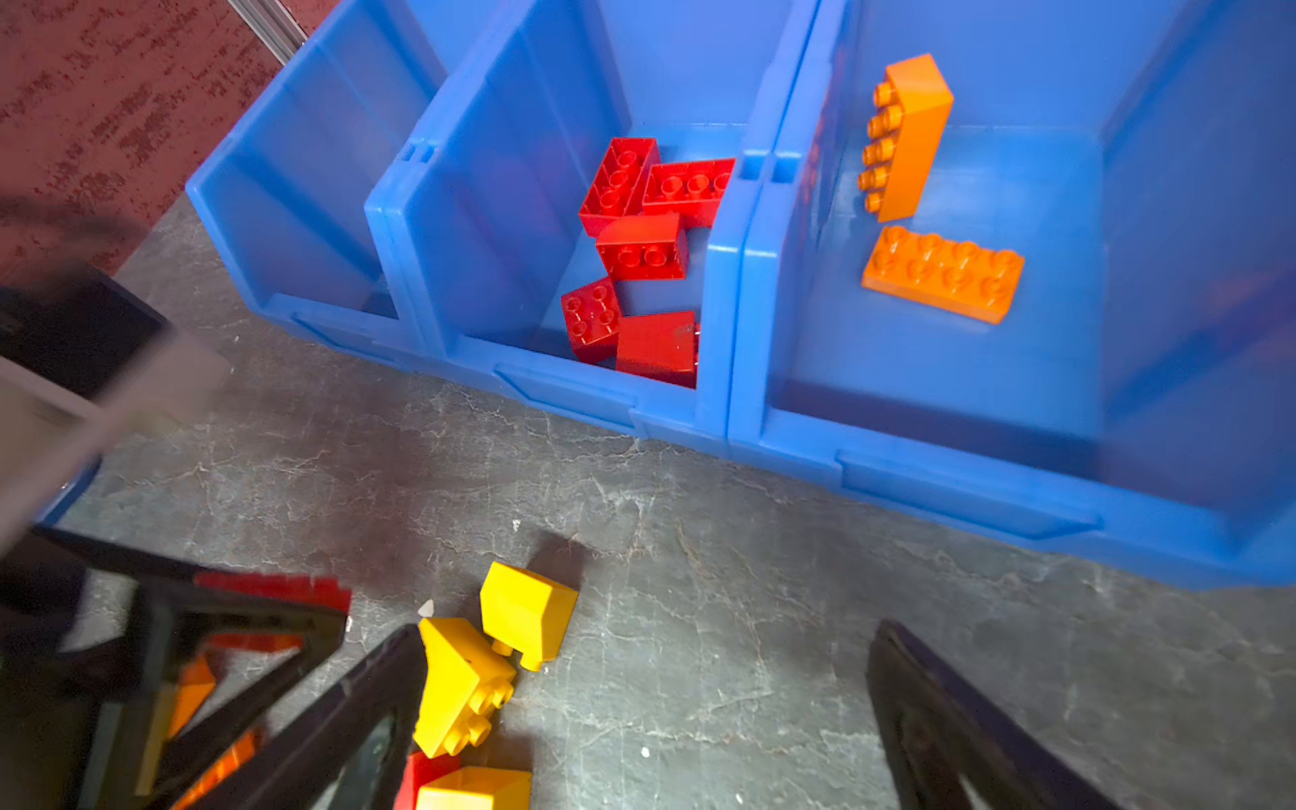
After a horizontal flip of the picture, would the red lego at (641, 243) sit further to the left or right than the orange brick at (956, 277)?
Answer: Right
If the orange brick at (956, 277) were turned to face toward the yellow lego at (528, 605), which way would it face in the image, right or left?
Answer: Left
